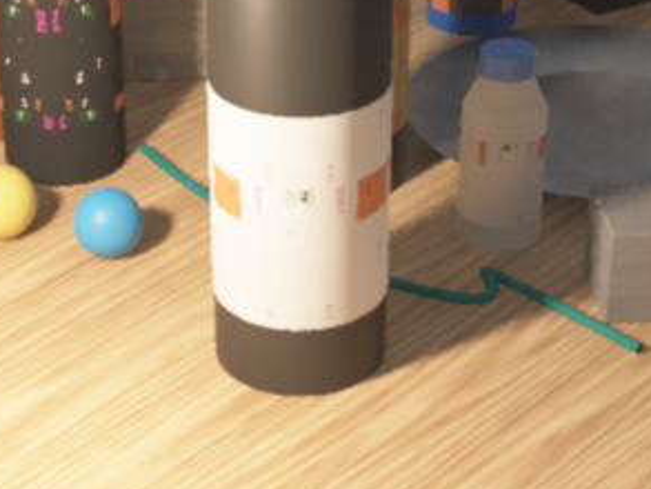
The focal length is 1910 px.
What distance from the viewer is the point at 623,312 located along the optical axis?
101.7 cm

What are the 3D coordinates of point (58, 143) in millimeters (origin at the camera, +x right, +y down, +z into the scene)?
(-159, -60, 1132)

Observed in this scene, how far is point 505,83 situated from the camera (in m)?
1.043

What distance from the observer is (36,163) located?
3.744 ft

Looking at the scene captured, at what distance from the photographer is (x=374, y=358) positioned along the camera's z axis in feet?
3.194

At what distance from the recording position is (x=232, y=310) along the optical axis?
3.122 ft

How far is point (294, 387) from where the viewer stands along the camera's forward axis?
3.138 ft

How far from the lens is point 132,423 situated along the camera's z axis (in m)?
0.938

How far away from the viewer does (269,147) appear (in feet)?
2.923

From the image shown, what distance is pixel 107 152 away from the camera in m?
1.150
